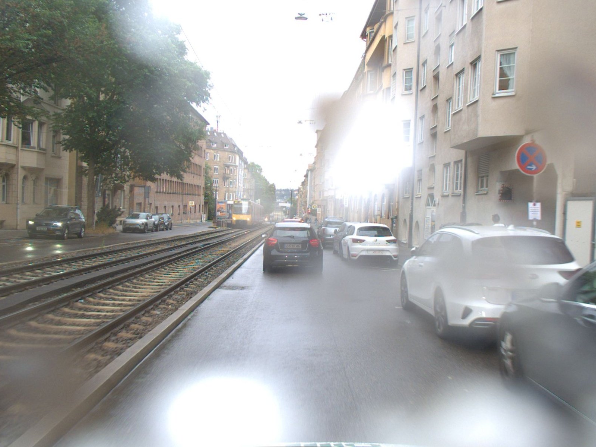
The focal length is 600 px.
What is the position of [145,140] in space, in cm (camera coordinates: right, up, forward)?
(-968, 504, 3825)

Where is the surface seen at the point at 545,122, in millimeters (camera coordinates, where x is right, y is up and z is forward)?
(7154, 2789, 17332)

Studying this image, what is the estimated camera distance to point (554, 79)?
1728 cm

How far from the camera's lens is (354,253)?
2065 cm

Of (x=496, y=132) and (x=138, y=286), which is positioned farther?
(x=496, y=132)

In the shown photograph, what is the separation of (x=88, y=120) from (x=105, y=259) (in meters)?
18.5

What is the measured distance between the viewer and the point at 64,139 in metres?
38.6

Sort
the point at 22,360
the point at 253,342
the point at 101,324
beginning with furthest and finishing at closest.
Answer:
the point at 101,324 → the point at 253,342 → the point at 22,360

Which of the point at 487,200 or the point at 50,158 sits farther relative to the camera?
the point at 50,158

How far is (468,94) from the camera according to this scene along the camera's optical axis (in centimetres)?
1988

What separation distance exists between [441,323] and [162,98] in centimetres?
3252

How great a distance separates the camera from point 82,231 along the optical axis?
33865 mm

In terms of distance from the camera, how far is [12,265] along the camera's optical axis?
54.3ft

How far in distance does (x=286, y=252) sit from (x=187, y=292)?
443 centimetres

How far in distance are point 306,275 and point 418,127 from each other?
17.8 m

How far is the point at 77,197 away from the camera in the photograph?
47248 millimetres

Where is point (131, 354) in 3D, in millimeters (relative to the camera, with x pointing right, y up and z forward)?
(-1758, -1316, 6369)

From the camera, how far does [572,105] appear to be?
56.8 feet

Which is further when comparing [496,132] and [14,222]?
[14,222]

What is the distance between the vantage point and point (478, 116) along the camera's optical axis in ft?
61.4

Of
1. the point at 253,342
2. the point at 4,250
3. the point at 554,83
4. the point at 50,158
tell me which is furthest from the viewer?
the point at 50,158

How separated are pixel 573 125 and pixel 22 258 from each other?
17.3m

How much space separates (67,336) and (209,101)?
33670mm
